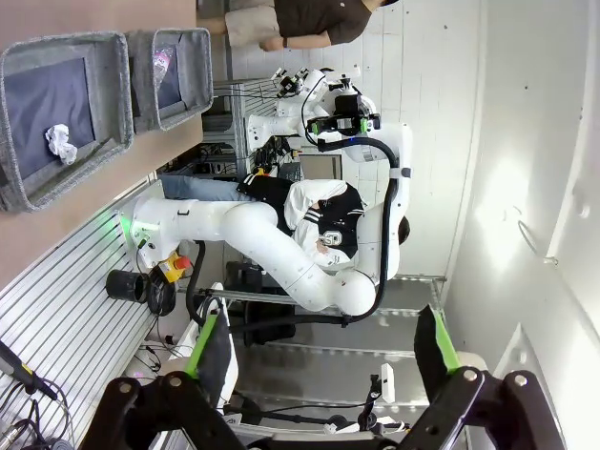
Calculate the distance from the spot at pixel (260, 130) to the spot at pixel (27, 59). Measure in m. Just the number.

1.77

Which would the camera see as farther away: the spot at pixel (27, 59) or the spot at pixel (202, 162)?

spot at pixel (202, 162)

Is it the spot at pixel (180, 322) or the spot at pixel (408, 260) that's farther from the camera?

spot at pixel (408, 260)

How far away does the spot at pixel (521, 83) sit from the point where this was shot (m)? Just the number.

2.26

What's the range from the camera to the spot at pixel (260, 130) (m)? Just the number.

2.08

